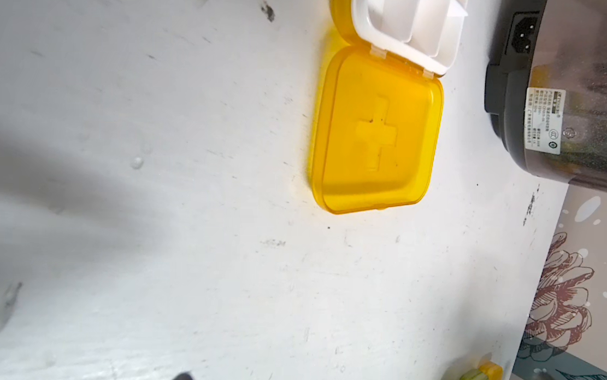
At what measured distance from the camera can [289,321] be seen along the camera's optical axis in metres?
0.183

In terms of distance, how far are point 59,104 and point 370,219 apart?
151 millimetres

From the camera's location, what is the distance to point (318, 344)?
0.668 ft

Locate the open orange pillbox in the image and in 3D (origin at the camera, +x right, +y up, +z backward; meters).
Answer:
(377, 136), at (0.041, 0.027, -0.194)

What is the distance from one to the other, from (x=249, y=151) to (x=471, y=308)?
14.11 inches

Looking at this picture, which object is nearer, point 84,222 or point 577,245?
point 84,222

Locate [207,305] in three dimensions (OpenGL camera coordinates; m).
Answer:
(-0.035, -0.040, -0.147)

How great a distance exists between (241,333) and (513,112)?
0.239m

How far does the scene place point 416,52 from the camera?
175mm

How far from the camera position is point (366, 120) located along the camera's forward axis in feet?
0.603

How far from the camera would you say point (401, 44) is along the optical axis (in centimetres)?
16.4

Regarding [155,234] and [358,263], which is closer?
[155,234]

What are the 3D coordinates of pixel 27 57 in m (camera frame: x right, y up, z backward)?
(-0.062, 0.029, -0.095)

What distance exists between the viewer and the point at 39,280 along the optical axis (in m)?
0.109

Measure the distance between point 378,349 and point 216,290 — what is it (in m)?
0.154

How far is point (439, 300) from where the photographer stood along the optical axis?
0.317 m

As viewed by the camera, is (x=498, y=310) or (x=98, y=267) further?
(x=498, y=310)

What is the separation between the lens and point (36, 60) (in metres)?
0.096
